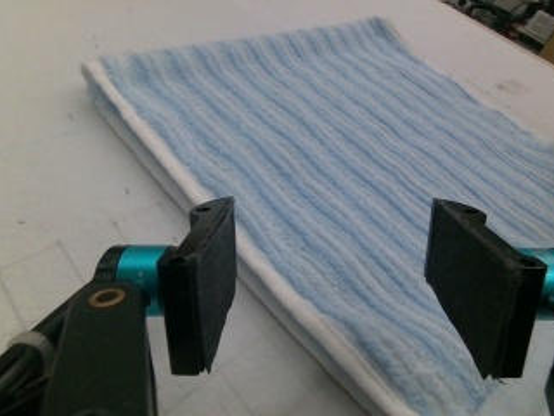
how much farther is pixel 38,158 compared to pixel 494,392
It's 2.5 centimetres farther away.
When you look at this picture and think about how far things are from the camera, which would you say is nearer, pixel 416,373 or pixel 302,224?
The nearer one is pixel 416,373.
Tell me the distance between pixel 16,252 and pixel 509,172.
It comes to 28.2 centimetres.
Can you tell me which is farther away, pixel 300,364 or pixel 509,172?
Looks like pixel 509,172.
